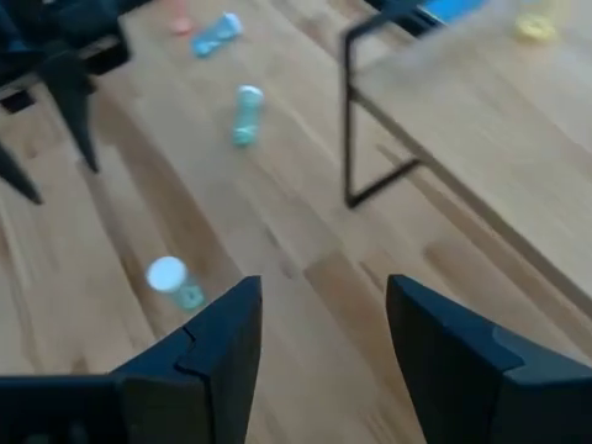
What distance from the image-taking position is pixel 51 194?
411 millimetres

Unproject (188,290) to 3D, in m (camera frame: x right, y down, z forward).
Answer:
(-0.091, 0.058, 0.337)

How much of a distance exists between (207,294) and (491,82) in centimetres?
26.2

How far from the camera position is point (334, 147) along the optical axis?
0.406m

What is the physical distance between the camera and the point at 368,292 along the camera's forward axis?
33.0cm

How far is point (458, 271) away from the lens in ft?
1.086

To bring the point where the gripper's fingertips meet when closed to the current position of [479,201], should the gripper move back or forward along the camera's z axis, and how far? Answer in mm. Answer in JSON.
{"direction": "forward", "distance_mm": 90}

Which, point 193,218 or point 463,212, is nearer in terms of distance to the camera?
point 463,212

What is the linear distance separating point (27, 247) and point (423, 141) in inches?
14.76

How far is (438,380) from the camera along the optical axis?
3.05 inches

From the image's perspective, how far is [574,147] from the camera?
0.680 ft

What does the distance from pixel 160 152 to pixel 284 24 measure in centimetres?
23.5

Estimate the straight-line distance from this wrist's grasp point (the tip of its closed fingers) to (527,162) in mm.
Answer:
153

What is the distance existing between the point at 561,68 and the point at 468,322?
22.9 centimetres

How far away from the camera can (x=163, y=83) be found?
47.7cm

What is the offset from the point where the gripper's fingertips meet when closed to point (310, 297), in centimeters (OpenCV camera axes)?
(0.2, 4.4, 22.3)

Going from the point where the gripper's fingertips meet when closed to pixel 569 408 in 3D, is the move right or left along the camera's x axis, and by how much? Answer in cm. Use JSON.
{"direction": "right", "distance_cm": 2.2}

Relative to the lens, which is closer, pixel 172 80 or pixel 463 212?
pixel 463 212

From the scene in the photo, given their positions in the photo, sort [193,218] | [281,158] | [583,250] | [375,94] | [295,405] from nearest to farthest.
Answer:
[583,250], [375,94], [295,405], [193,218], [281,158]

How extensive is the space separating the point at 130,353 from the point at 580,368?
0.329 m

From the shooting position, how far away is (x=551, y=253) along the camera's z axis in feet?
0.591

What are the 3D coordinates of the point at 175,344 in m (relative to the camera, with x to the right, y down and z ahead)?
(-0.020, 0.021, 0.067)

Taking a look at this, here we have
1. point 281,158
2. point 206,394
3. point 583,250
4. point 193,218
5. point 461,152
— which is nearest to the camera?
point 206,394

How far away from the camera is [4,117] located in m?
0.476

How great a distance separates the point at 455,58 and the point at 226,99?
27.6 cm

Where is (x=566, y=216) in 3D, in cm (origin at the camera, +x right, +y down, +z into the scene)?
(12.8, -0.3, 18.8)

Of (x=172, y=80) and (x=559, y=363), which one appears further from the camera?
(x=172, y=80)
